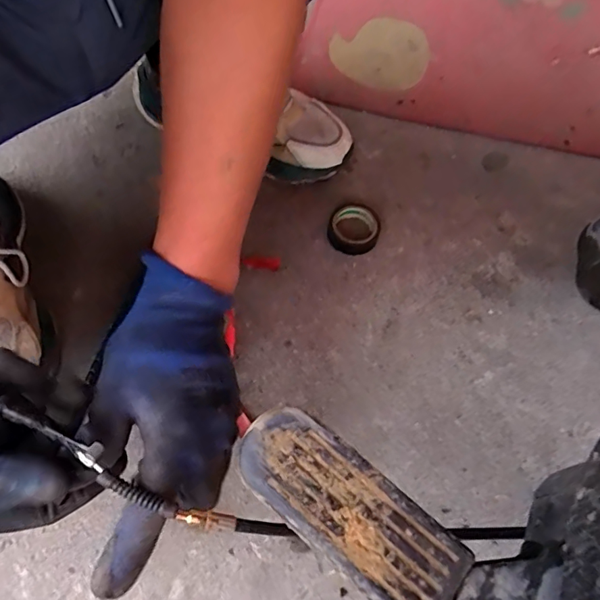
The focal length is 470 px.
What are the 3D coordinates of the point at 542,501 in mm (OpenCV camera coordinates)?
(114, 95, 220)

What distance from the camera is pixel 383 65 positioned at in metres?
0.618

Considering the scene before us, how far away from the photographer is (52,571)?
0.362 meters

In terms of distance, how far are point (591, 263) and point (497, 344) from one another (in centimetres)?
17.2

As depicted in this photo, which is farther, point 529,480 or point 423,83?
point 423,83

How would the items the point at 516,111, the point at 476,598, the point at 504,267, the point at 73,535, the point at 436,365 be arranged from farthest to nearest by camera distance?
the point at 516,111
the point at 504,267
the point at 436,365
the point at 73,535
the point at 476,598

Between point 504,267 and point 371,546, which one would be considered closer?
point 371,546

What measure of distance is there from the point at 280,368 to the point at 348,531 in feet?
0.885

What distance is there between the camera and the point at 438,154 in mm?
561

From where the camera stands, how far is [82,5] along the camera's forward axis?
1.046ft

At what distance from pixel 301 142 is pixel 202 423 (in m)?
0.340

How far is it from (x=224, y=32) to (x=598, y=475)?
276mm

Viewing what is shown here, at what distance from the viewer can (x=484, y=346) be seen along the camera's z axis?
1.487 feet

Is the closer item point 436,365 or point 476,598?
point 476,598

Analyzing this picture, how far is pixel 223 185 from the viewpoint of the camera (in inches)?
10.79

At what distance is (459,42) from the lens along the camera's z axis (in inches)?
25.07

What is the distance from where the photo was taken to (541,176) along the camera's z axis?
0.548 metres

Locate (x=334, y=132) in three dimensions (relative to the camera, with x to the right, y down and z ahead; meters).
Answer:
(0.037, -0.178, 0.499)

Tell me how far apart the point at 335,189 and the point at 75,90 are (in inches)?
10.95

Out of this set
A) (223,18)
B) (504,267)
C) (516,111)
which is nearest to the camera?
(223,18)

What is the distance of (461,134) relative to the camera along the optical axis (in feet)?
1.896

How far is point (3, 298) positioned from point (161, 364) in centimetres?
21.5

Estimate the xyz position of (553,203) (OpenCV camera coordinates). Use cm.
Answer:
(28.8, -10.9, 53.0)
